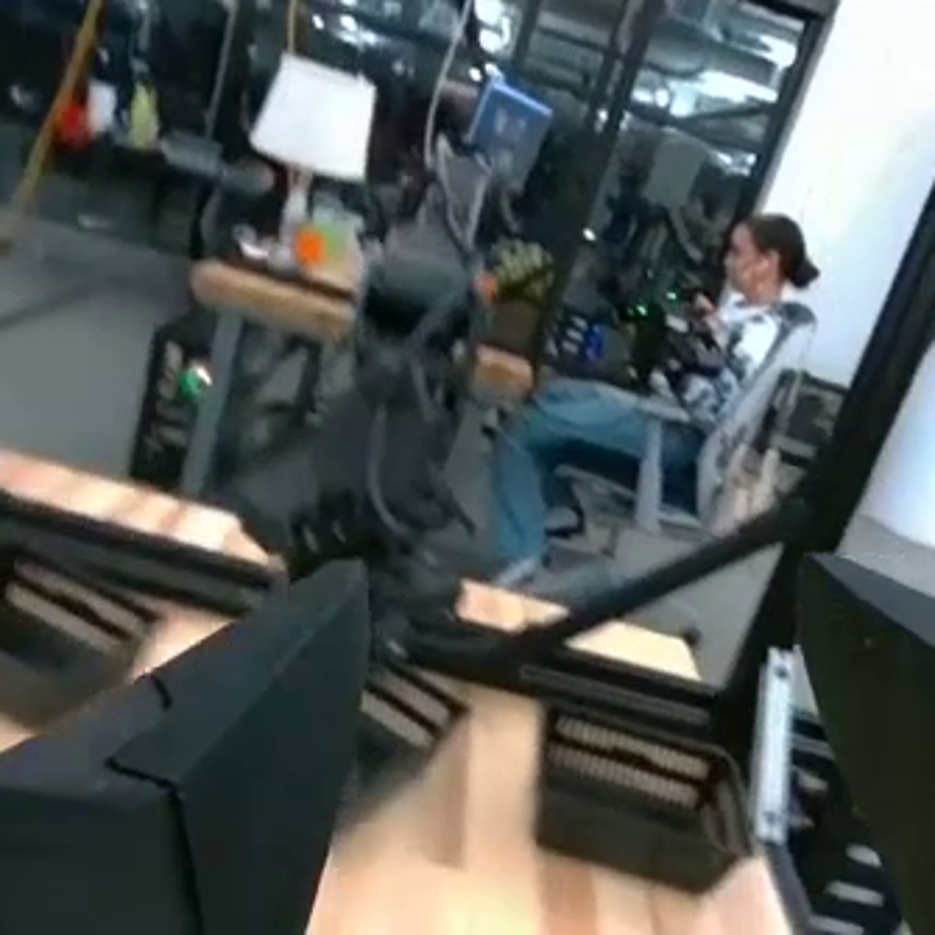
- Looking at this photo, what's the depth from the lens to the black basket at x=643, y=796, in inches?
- 26.7 in
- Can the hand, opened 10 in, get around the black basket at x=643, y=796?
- yes
